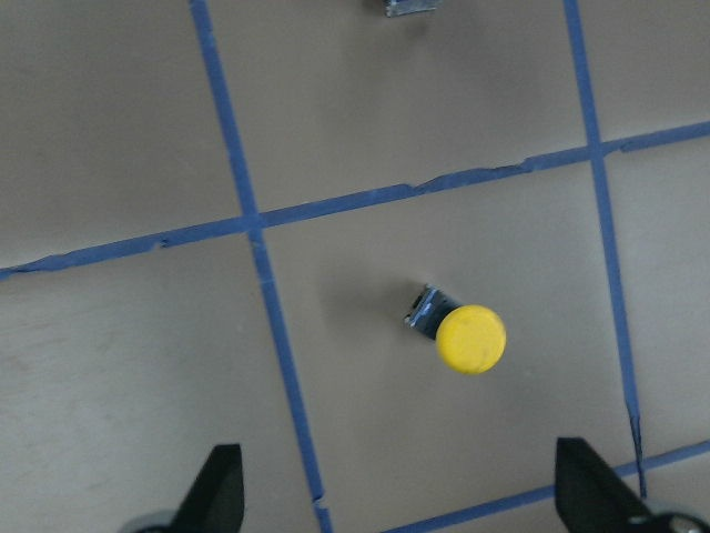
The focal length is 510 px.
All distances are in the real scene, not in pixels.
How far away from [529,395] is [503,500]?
8.1 centimetres

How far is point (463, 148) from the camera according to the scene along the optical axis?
341mm

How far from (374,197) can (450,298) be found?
0.278 ft

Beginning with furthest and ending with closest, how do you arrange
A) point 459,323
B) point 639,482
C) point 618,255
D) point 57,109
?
point 639,482, point 618,255, point 57,109, point 459,323

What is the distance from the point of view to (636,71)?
0.350 m

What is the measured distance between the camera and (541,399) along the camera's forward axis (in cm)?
37.1

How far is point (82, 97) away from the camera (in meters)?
0.307

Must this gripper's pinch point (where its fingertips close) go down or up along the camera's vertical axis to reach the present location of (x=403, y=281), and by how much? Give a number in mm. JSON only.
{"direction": "up", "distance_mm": 48}

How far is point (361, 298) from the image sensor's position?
0.344 m

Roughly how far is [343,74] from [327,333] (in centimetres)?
16.8

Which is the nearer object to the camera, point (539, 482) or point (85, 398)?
point (85, 398)

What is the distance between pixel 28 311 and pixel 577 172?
0.370 m

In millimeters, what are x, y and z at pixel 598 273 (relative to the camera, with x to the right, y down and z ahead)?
(168, 8, 364)

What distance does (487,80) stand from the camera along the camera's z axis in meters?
0.338

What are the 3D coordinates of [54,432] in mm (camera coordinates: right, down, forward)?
(-198, 109, 329)

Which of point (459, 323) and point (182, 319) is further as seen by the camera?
point (182, 319)

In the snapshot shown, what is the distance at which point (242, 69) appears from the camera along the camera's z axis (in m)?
0.317

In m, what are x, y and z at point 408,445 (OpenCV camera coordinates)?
(0.033, 0.129, 0.362)

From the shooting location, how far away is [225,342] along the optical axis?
336 mm

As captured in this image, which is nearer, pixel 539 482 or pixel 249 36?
pixel 249 36

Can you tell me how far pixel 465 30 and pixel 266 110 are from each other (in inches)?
5.45

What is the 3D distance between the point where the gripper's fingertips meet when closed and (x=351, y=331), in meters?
0.188

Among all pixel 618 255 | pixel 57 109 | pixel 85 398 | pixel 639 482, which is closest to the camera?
pixel 57 109

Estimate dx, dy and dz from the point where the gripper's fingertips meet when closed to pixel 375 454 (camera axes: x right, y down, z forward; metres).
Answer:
(-0.001, 0.074, 0.200)

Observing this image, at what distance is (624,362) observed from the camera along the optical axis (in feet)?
1.231

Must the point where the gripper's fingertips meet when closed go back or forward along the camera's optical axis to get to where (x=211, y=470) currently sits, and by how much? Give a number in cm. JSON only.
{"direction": "back", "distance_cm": 3.2}

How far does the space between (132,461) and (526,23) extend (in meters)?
0.388
